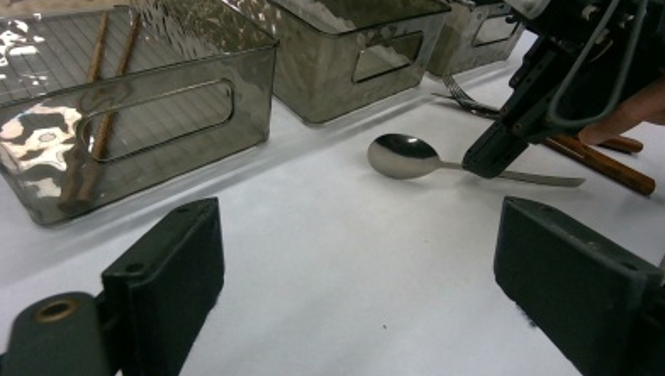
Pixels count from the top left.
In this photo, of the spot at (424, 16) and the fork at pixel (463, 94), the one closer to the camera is the spot at (424, 16).
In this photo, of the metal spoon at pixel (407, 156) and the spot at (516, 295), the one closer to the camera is the spot at (516, 295).
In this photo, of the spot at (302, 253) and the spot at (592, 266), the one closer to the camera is the spot at (592, 266).
